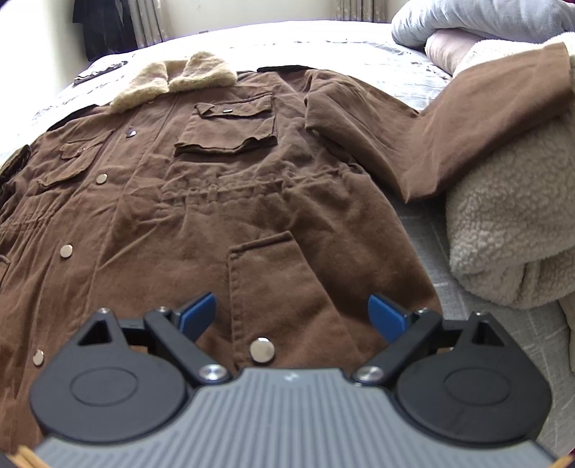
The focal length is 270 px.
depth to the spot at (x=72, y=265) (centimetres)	18.4
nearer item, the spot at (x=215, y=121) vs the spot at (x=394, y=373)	spot at (x=394, y=373)
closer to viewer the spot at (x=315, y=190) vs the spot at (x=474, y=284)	spot at (x=474, y=284)
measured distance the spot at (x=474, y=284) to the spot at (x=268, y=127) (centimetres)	26.4
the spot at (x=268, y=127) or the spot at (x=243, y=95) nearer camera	spot at (x=268, y=127)
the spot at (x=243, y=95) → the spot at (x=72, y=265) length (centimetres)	33.1
